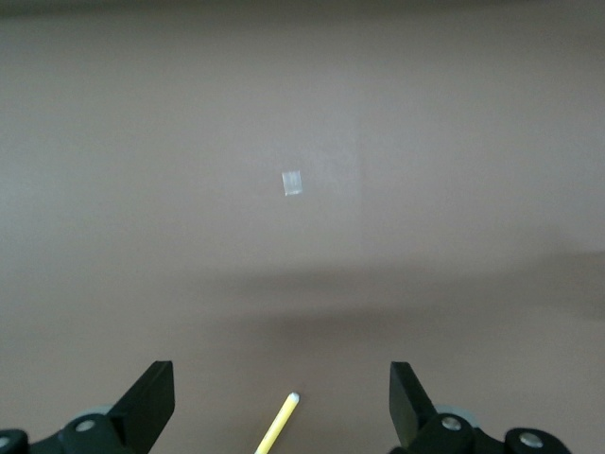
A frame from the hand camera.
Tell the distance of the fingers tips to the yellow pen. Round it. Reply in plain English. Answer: My estimate: 15 inches.
